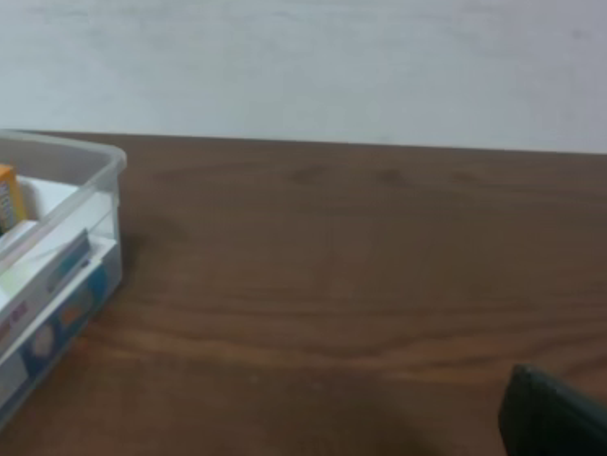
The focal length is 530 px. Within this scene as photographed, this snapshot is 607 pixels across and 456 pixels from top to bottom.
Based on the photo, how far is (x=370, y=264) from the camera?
1.386 feet

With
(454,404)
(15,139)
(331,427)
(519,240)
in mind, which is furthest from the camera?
(519,240)

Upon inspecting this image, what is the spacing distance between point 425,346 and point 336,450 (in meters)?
0.102

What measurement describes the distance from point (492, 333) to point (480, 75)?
0.313 meters

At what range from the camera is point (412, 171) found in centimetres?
56.5

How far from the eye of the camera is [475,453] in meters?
0.288

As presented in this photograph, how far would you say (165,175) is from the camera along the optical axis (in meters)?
0.525

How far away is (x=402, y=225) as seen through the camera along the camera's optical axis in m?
0.475

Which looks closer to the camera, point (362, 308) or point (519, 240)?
point (362, 308)

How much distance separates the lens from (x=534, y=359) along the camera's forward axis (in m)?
0.349

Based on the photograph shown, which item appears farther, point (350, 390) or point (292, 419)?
point (350, 390)

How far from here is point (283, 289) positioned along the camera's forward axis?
0.389 meters

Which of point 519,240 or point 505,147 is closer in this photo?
point 519,240

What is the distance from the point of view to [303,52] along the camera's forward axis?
0.554m

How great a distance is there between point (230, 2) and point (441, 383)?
40.8cm

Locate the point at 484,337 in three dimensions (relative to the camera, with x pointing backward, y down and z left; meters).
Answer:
(-0.363, 0.071, -0.116)

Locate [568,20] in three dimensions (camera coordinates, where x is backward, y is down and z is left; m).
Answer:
(-0.543, -0.204, -0.258)

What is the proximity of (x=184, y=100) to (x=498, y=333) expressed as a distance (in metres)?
0.400

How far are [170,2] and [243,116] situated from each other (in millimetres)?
144

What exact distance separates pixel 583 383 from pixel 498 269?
0.111 meters

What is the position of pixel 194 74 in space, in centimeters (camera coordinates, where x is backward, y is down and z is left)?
(-56.5, -16.9, 12.0)

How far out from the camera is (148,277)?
0.387m

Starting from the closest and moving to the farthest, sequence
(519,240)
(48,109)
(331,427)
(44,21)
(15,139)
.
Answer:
(331,427) < (15,139) < (519,240) < (44,21) < (48,109)
